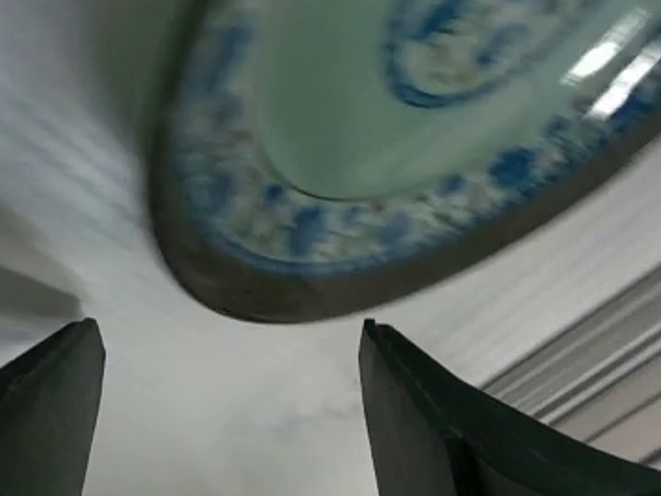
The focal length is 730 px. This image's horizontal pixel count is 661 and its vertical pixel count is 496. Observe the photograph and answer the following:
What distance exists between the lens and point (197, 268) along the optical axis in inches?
5.06

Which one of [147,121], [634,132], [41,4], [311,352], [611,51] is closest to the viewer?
[41,4]

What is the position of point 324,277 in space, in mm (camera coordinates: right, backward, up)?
(-2, -167, -7)

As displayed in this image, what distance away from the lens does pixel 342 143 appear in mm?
140

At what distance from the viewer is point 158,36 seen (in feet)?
0.322

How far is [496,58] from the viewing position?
145 mm

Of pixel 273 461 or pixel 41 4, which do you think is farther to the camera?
pixel 273 461

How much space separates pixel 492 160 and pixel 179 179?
9.5cm

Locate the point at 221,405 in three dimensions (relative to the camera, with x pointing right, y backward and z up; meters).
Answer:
(-0.035, -0.233, -0.051)

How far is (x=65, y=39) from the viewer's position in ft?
0.296

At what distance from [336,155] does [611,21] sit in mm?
66

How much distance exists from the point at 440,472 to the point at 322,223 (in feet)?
0.265

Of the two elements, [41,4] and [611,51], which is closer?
[41,4]

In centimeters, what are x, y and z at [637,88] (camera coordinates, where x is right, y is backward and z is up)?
(7.3, -18.0, 3.8)

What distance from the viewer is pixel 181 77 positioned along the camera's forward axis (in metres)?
0.090

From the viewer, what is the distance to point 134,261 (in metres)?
0.139

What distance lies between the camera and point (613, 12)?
0.154 m

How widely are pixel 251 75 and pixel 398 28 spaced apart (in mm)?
29

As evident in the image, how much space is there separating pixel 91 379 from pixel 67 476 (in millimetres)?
20

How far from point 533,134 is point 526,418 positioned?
10.1cm

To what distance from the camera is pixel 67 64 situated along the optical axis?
93mm

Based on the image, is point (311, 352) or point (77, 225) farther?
point (311, 352)

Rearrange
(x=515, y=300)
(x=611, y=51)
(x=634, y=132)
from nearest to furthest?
(x=611, y=51) → (x=634, y=132) → (x=515, y=300)
